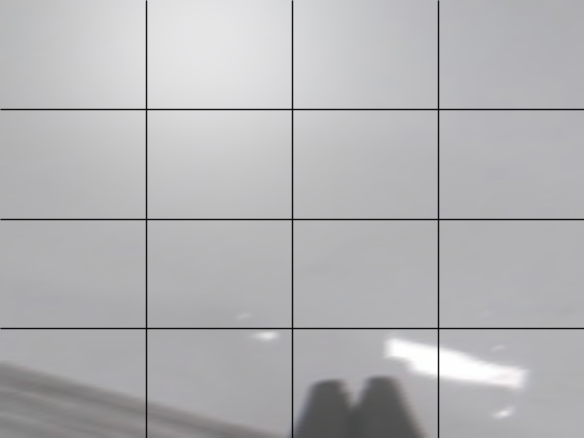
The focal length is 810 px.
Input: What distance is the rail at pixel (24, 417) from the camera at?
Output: ~16.5cm.
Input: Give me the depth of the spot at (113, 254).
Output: ~16.8cm.
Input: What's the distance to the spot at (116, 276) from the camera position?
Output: ~16.8cm.
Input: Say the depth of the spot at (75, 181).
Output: ~16.9cm.
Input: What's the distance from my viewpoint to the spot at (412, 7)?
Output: ~16.6cm.
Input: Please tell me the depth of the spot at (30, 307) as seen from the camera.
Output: ~16.9cm.
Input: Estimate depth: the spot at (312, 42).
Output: ~16.7cm.
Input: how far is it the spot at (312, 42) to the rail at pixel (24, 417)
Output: ~9.4cm.
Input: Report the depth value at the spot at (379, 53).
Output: ~16.6cm.
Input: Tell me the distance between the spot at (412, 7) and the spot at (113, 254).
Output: ~7.9cm.
